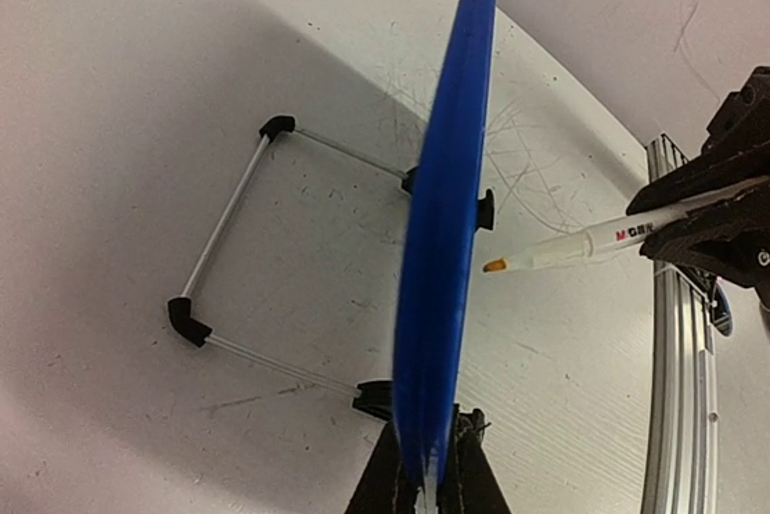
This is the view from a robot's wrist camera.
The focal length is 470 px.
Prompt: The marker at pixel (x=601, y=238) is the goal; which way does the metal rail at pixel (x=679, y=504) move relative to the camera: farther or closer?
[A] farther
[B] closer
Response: B

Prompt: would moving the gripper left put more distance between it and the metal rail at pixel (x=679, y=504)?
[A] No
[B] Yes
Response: B

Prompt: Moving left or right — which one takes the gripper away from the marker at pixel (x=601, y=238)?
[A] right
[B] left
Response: B

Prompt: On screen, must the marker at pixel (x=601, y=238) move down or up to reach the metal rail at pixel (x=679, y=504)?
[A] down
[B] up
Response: A

